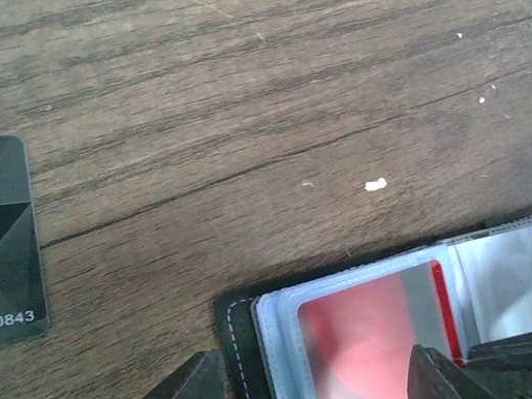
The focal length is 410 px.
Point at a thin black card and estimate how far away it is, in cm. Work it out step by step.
Position in the image: (6, 243)
Endpoints: (14, 136), (14, 340)
Span in pixels = 340 - 136 = 204 px
Real span ≈ 5.4 cm
Distance = focal length · real span / span in pixels = 410 · 5.4 / 204 = 10.9 cm
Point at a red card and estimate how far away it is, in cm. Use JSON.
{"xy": [368, 357], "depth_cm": 12.0}
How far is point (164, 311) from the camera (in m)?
0.117
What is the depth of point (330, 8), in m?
0.143
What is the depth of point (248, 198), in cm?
12.7
